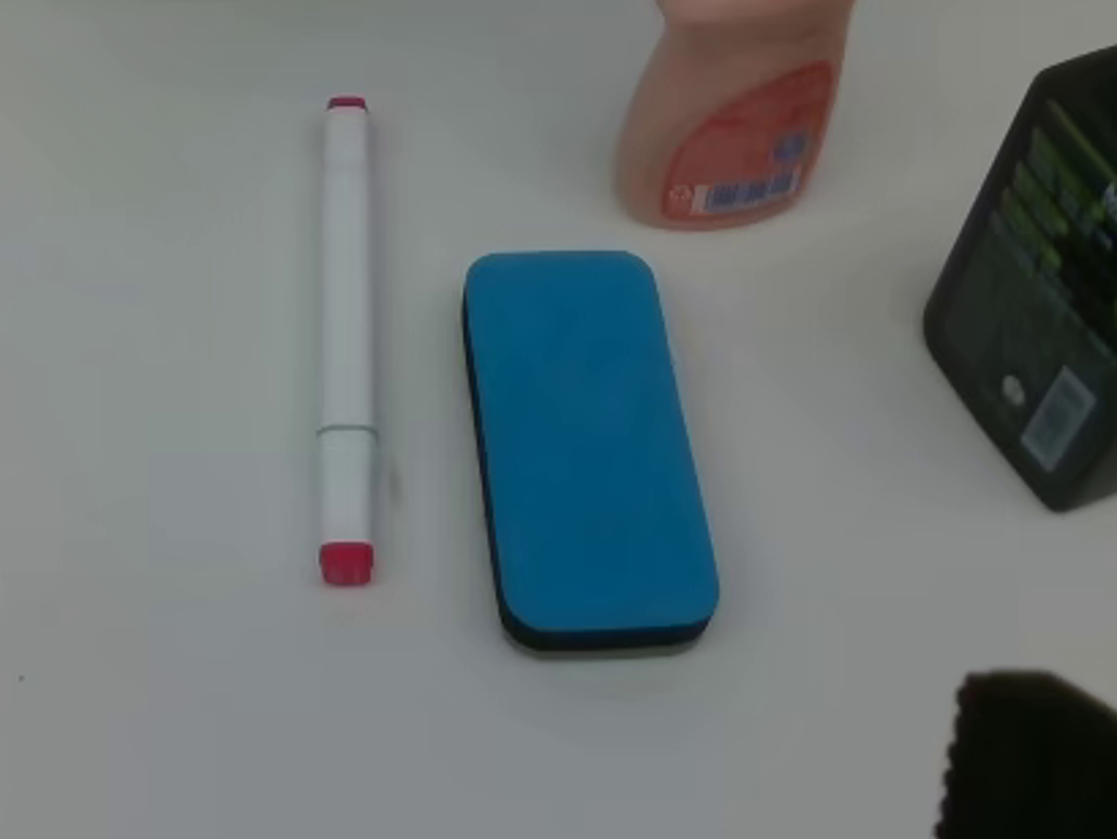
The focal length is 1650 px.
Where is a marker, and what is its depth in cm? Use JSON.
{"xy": [350, 355], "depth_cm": 44.5}
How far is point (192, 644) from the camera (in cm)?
39.8
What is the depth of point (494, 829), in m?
0.371
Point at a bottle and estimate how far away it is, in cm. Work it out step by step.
Location: (731, 110)
Endpoints: (656, 3), (843, 55)
Size in the image = sqrt((843 - 656)^2 + (55 - 3)^2) = 194 px
Real size ≈ 5.3 cm
Distance from the camera = focal length * real size / size in the image = 1650 * 5.3 / 194 = 45.1 cm
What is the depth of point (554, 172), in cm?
49.4
